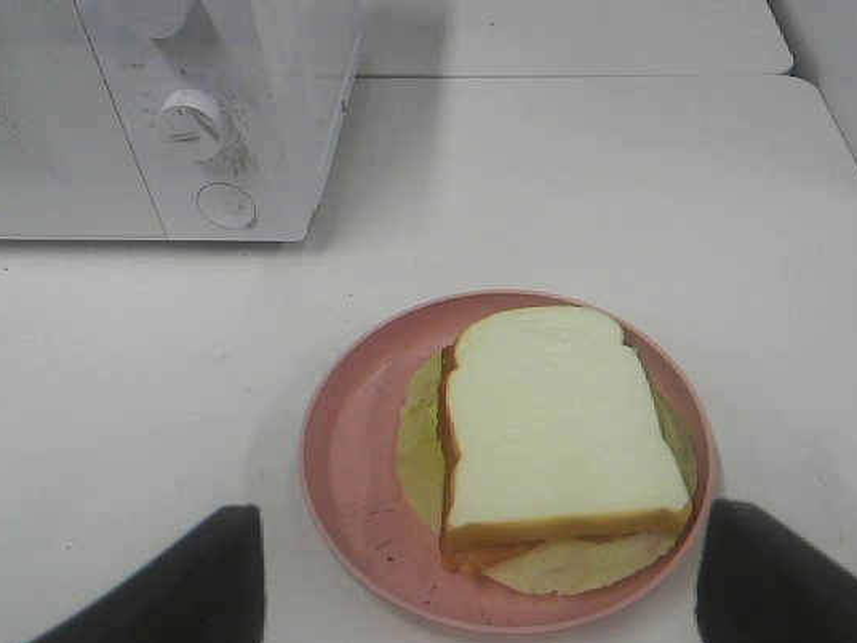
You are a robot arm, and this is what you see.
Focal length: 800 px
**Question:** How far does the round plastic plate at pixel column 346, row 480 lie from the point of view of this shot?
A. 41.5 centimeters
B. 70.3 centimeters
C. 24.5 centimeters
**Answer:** A

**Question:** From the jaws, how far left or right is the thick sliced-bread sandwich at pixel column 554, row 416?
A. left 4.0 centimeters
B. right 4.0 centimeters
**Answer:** B

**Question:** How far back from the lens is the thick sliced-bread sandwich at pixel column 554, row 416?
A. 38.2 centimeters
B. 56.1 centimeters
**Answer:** A

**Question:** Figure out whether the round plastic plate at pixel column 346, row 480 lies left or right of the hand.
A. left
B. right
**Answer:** A

